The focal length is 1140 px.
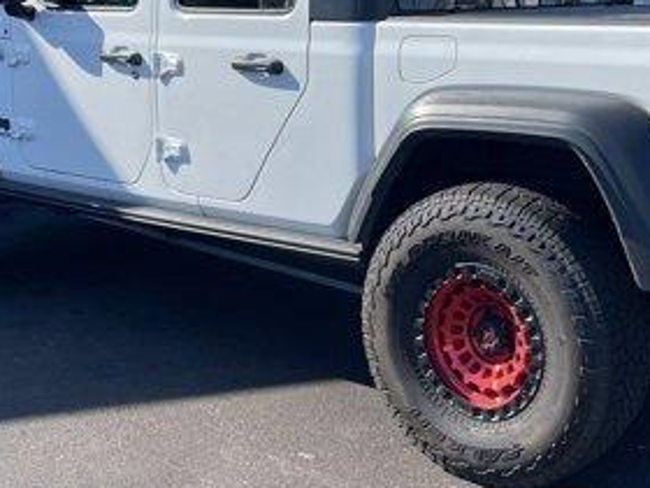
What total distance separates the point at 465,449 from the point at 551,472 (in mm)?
287

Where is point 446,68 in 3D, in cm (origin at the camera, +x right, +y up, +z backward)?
(38, 54, -349)

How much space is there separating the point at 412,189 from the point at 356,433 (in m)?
0.89

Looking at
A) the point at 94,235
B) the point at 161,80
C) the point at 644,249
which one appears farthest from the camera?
the point at 94,235

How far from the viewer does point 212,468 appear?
151 inches

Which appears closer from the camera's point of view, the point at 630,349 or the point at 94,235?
the point at 630,349

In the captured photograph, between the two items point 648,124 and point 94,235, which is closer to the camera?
point 648,124

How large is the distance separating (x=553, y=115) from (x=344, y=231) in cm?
97

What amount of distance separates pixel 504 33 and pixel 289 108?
904 millimetres

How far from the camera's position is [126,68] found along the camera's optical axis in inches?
179

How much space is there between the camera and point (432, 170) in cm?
376

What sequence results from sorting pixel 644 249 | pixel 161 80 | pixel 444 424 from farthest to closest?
pixel 161 80
pixel 444 424
pixel 644 249

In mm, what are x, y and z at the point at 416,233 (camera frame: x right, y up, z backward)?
(285, 32, -3519)

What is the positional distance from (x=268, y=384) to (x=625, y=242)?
190 cm

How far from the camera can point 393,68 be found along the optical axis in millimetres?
3626

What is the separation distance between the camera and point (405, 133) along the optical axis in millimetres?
3497

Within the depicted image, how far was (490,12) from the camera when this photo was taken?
3.96 m

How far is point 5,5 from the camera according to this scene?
198 inches

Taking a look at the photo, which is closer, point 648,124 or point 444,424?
point 648,124

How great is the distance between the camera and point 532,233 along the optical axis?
3.25m

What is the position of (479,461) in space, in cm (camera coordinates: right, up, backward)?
(47, -66, -349)

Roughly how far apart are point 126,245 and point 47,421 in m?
2.64

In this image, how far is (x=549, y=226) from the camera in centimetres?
324
